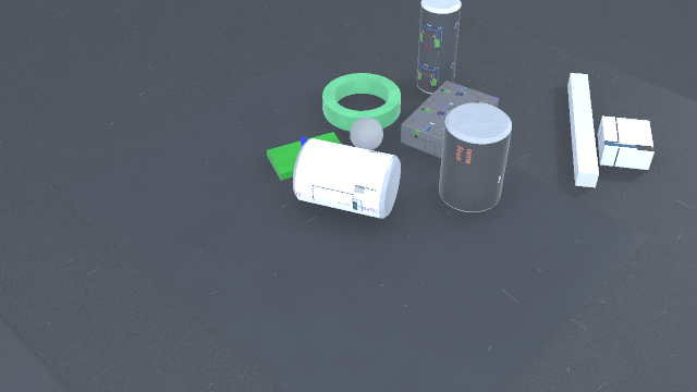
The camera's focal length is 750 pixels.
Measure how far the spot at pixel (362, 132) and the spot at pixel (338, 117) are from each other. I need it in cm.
6.8
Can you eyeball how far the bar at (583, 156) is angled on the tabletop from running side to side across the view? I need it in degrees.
80
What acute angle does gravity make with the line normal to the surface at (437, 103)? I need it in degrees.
0
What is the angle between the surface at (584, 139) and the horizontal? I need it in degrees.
0
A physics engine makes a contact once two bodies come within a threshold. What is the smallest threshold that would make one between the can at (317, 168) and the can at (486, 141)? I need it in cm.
4.7
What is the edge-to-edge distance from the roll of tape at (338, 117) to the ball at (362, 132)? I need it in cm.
1.1
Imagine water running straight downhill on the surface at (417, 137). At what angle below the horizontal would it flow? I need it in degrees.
89
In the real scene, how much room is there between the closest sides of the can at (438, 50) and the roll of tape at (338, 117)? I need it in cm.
4.1
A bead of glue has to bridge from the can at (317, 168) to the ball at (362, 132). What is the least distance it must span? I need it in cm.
4.9
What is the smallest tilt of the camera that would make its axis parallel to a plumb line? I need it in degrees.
48
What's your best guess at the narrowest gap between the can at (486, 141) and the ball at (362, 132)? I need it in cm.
9.5
